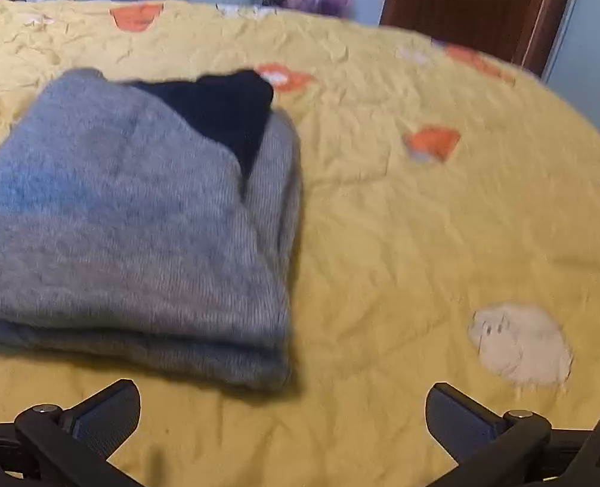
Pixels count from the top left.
Q: Is point (428, 19) farther from the camera than point (262, 124), or is it the other way around? Reply in plain English.
A: That would be point (428, 19).
Q: Work out how far point (225, 408) is from the camera's viewpoint. Reply in plain English.
A: I'd estimate 197mm.
Q: Give me the direct distance from point (510, 216) to point (262, 124). Reply in plain English.
A: Straight line: 217mm.
Q: Point (225, 408) from point (334, 140), distance? Reply in plain English.
A: Looks like 262mm.
Q: what depth is point (334, 140) at
Reply in plain English.
A: Maybe 386mm.
Q: Quick one: depth of point (485, 235)? Reply in plain English.
A: Maybe 326mm.
Q: How far from the camera would you say point (417, 103) is? Reply in plain English.
A: 492mm.
